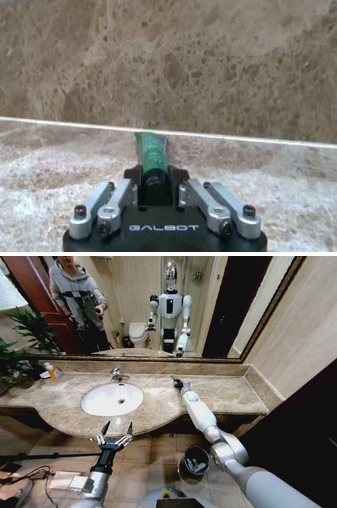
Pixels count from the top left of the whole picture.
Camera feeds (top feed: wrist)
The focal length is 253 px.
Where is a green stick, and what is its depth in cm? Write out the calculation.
Position in the image: (151, 151)
Edge pixels: (139, 153), (166, 150)
Span in pixels = √((166 - 139)² + (153 - 150)²) = 27 px
True span ≈ 2.6 cm
Distance = focal length × true span / span in pixels = 253 × 2.6 / 27 = 24.4 cm
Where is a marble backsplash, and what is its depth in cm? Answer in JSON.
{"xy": [140, 59], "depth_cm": 28.1}
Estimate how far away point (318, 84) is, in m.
0.244
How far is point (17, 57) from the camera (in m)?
0.322
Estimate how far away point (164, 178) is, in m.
0.196
